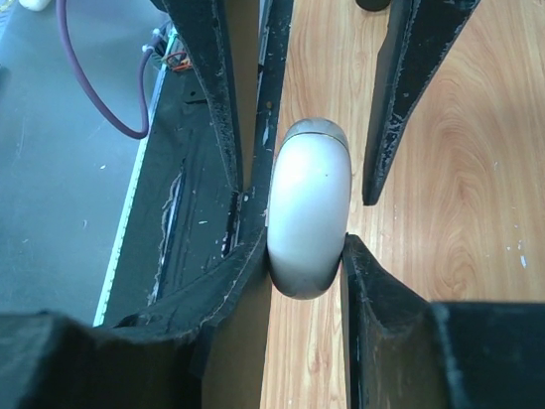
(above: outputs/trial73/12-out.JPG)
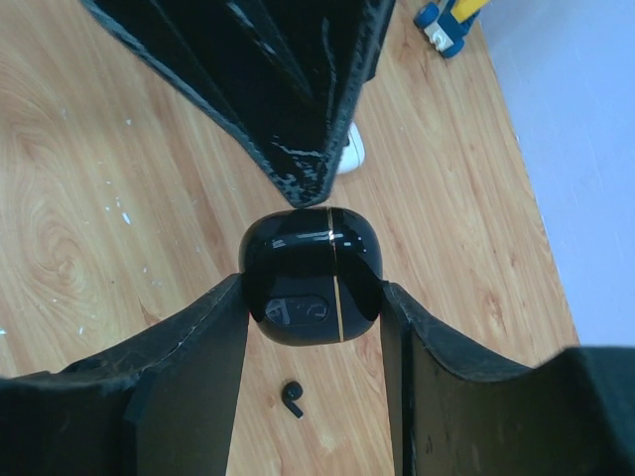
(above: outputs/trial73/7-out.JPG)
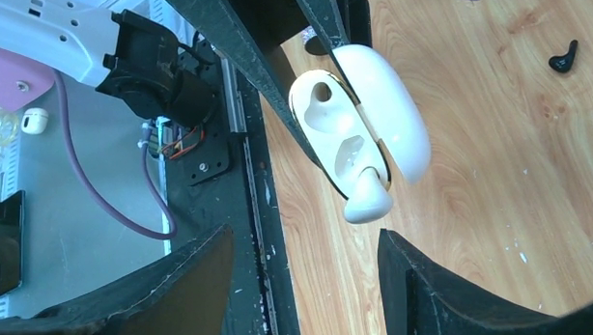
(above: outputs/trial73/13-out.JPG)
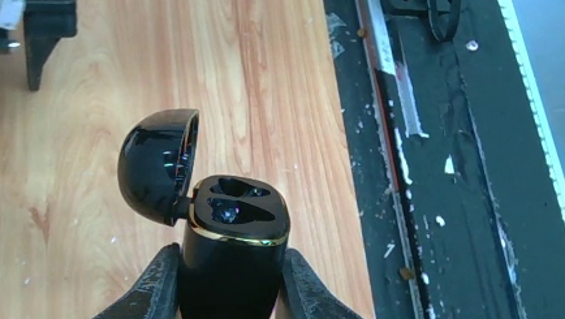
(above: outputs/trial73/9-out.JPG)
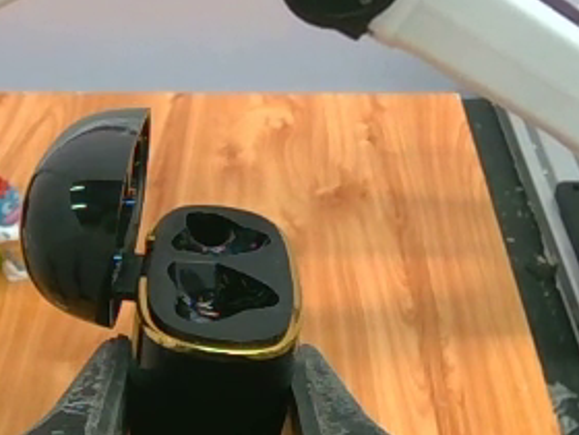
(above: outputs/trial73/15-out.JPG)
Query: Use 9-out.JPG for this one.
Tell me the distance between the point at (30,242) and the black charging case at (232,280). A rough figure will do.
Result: about 25 cm
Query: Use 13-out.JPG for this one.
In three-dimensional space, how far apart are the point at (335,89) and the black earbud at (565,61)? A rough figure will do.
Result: about 28 cm
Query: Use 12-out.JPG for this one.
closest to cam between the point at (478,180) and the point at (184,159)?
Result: the point at (478,180)
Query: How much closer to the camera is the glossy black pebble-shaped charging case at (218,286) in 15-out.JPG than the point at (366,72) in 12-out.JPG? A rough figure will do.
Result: 29 cm
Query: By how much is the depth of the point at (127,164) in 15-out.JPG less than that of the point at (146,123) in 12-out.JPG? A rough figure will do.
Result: 38 cm
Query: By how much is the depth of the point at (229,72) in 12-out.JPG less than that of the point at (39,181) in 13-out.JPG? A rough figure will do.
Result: 59 cm
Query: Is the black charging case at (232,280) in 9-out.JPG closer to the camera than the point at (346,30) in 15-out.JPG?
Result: yes
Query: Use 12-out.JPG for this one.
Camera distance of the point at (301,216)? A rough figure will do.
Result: about 11 cm
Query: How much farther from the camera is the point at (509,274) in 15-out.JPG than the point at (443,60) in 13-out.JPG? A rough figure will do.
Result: 24 cm
